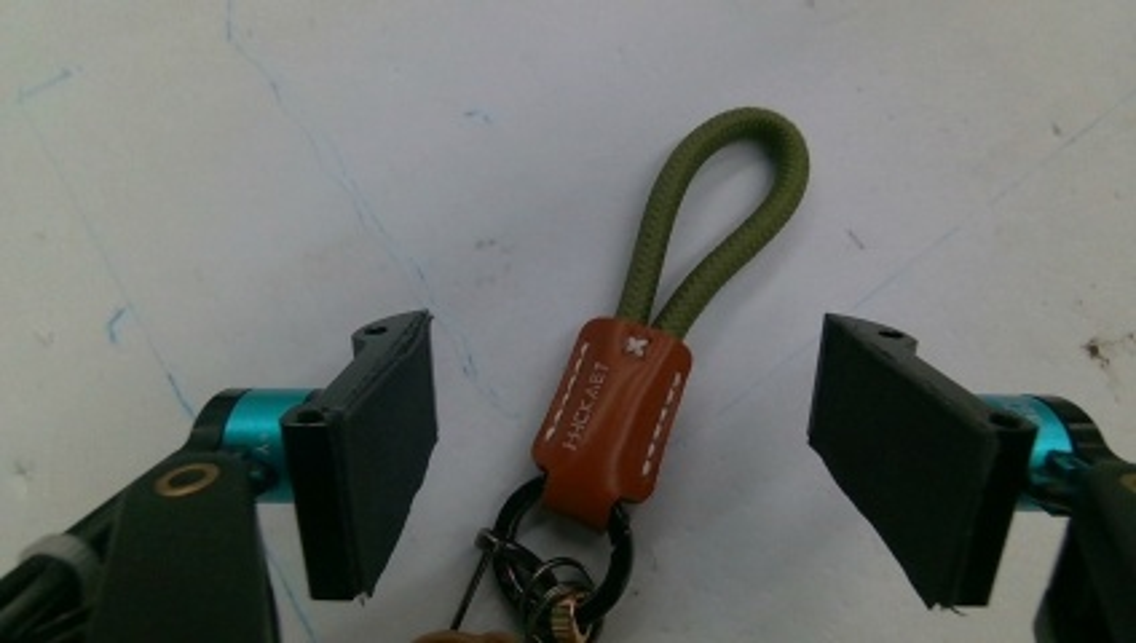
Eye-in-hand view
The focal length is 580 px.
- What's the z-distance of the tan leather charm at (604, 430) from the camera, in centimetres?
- About 10.9 centimetres.
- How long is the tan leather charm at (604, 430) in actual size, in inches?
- About 1.5 inches.
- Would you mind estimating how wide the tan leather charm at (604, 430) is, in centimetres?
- About 2.2 centimetres.
